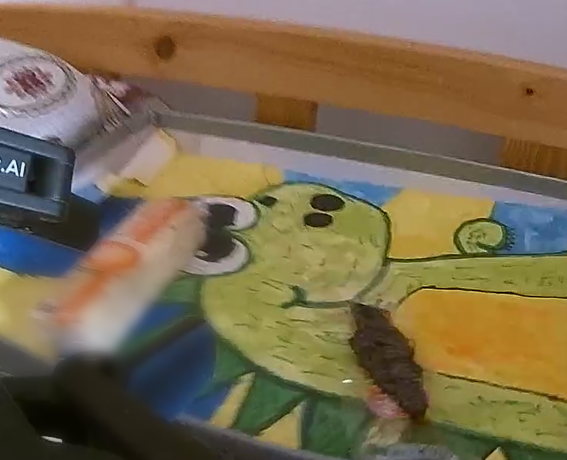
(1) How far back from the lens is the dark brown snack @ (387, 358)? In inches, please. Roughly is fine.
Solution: 11 in
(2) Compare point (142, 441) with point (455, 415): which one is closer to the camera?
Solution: point (142, 441)
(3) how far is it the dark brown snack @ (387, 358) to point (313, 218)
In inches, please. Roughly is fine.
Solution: 6 in
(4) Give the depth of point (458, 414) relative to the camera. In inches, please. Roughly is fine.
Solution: 9 in
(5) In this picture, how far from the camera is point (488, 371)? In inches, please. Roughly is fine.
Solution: 10 in
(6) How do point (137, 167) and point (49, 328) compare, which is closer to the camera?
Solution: point (49, 328)
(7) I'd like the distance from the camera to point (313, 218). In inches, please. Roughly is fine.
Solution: 15 in
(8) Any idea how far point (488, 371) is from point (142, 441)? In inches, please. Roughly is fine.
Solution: 9 in
